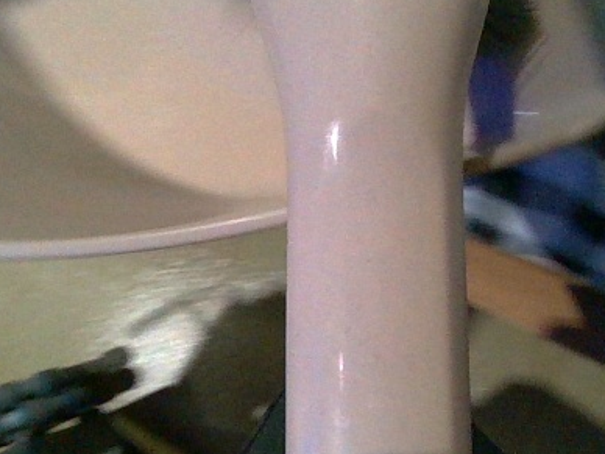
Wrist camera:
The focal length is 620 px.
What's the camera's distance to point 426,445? 7.0 cm
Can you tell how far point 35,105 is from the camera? 17.4 cm
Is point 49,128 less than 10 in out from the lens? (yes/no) yes
